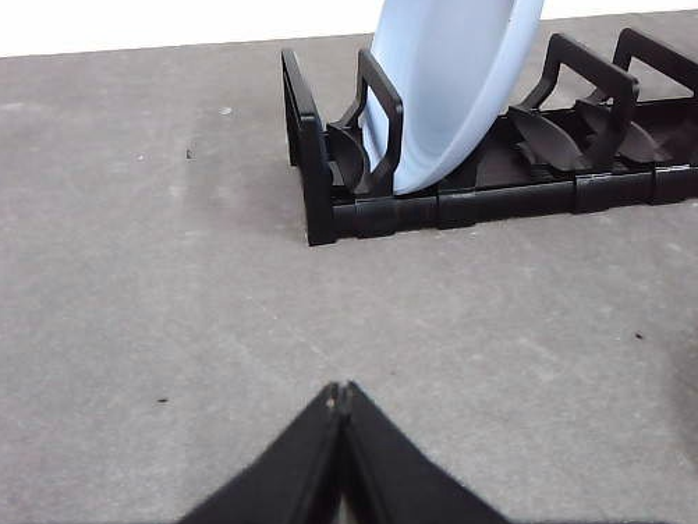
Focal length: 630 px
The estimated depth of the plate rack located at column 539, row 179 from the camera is 38.8cm.
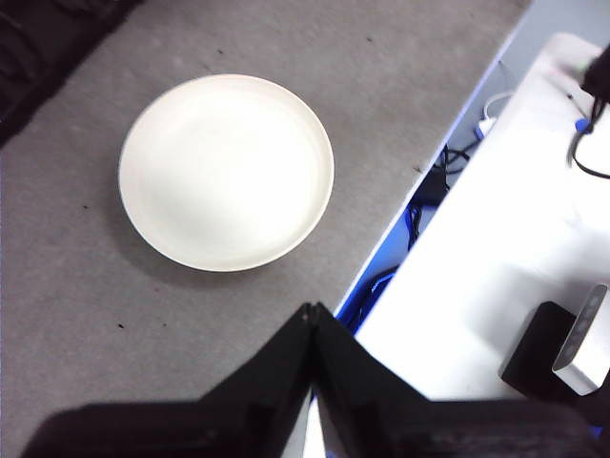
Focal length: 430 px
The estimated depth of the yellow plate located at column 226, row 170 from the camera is 42.4cm.
